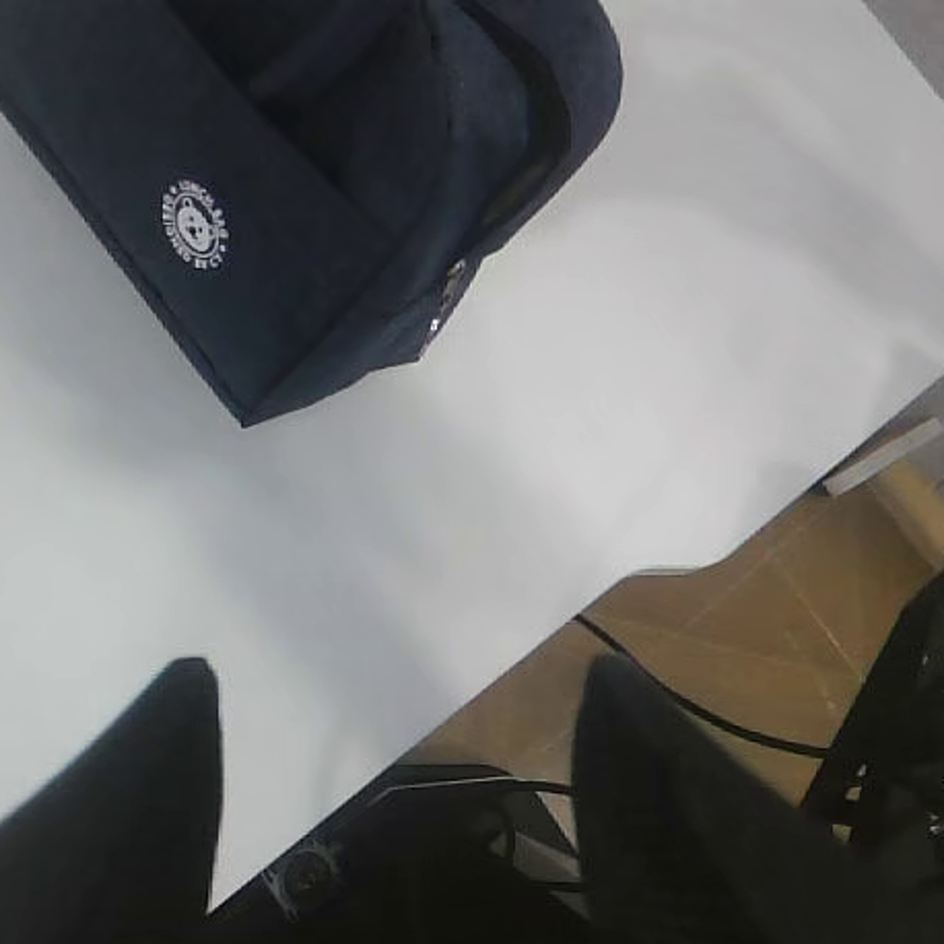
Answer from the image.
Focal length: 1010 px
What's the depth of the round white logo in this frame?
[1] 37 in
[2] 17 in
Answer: 2
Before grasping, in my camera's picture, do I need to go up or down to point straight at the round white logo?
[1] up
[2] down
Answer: 1
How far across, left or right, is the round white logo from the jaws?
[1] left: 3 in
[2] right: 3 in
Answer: 1
